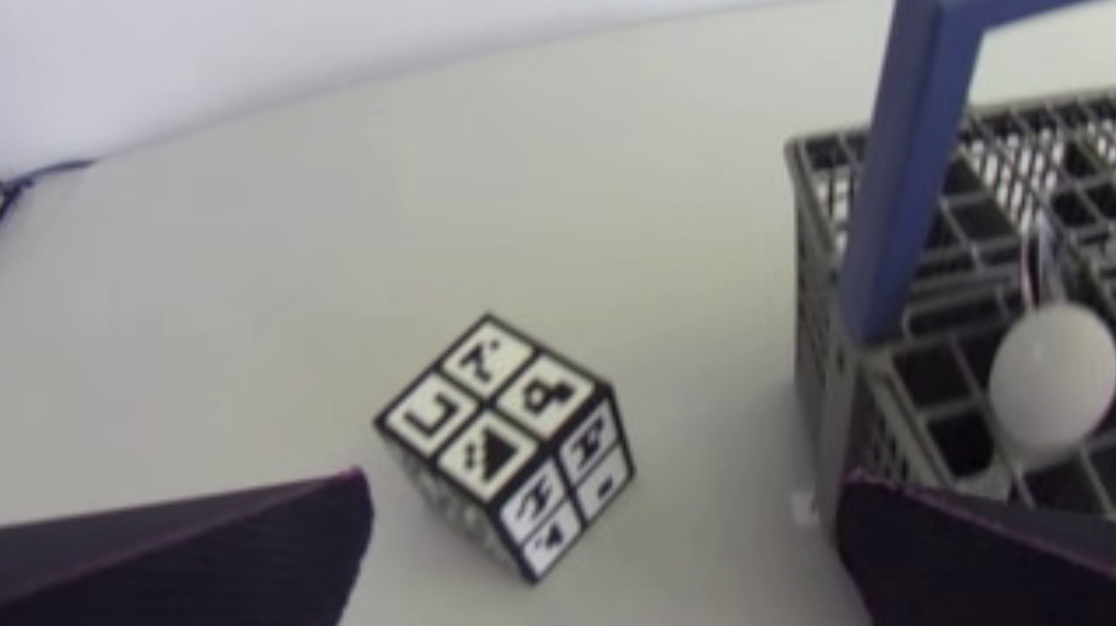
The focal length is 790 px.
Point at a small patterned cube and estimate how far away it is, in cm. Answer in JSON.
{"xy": [505, 431], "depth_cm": 25.1}
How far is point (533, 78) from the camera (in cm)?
50.4
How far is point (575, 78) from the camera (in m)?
0.496
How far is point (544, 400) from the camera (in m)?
0.257
